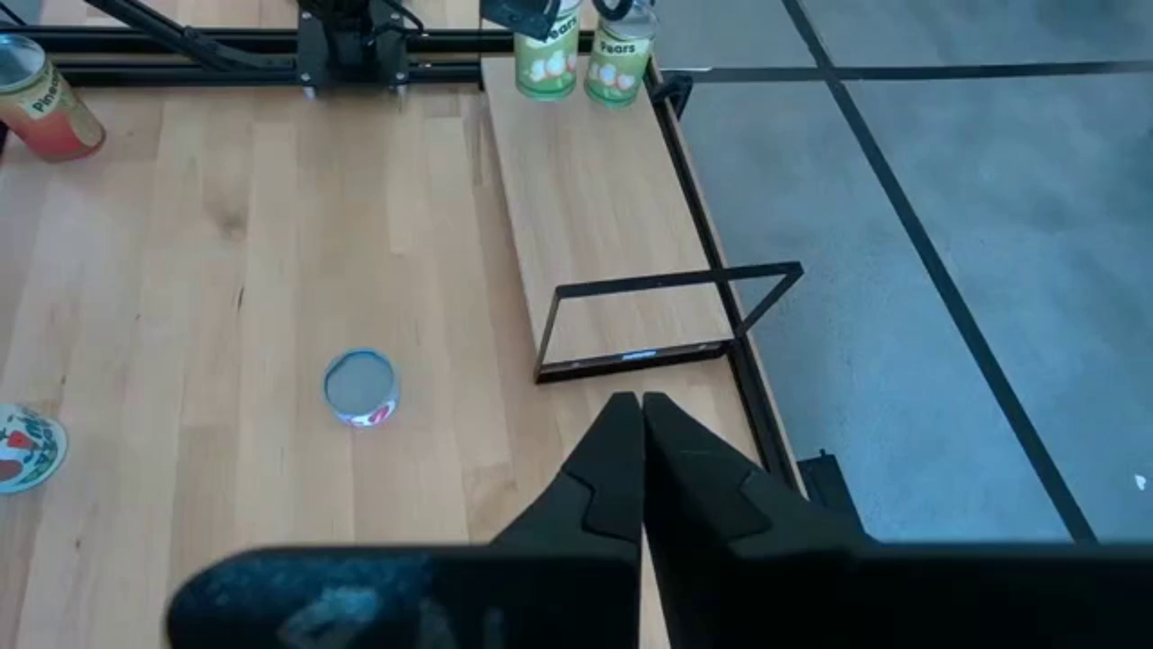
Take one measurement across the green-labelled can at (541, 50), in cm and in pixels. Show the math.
Physical span ~ 6.4 cm
Opposite edges: (516, 50), (577, 50)
Span in pixels = 577 - 516 = 61 px
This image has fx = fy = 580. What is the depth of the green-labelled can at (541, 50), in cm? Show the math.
Distance = focal length * physical span / span in pixels = 580 * 6.4 / 61 = 60.9 cm
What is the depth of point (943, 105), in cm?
227.8
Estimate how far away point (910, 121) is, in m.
2.199
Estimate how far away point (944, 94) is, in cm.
231.7
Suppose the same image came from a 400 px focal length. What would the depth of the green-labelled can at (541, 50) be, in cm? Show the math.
Distance = focal length * physical span / span in pixels = 400 * 6.4 / 61 = 42.0 cm
